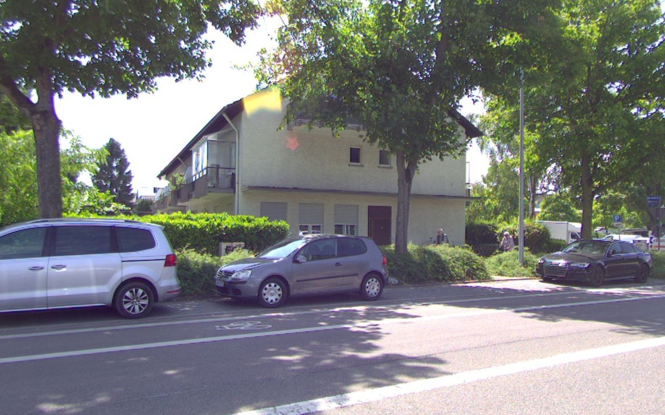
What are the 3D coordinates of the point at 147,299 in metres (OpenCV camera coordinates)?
(-3.38, 1.60, 8.87)

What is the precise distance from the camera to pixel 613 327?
772 centimetres

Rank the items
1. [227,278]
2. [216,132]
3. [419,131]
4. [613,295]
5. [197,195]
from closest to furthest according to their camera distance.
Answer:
[227,278], [613,295], [419,131], [216,132], [197,195]

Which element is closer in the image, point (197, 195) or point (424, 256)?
point (424, 256)

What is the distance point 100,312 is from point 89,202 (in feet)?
37.4

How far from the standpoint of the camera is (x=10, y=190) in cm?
1333

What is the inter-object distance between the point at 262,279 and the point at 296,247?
3.30ft

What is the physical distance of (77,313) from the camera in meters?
8.62

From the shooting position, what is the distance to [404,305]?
10088 millimetres

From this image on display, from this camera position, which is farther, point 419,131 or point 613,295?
point 419,131

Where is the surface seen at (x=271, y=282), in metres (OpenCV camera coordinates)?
(-1.27, 1.49, 10.19)

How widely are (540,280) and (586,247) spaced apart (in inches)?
141

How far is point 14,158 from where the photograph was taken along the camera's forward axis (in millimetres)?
14729

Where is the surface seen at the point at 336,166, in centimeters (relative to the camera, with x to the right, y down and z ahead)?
(15, -184, 2367)

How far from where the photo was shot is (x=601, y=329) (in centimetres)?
749

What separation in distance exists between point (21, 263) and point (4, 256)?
0.87 ft

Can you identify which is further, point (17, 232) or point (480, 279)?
point (480, 279)

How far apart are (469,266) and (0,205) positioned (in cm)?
1477

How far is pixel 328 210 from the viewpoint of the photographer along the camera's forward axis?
2346 centimetres

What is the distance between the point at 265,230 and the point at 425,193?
995 cm

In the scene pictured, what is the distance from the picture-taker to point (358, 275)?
11.5 meters

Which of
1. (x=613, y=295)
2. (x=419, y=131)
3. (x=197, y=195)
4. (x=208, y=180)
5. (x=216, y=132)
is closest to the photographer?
(x=613, y=295)

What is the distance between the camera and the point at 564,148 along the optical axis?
2253 centimetres
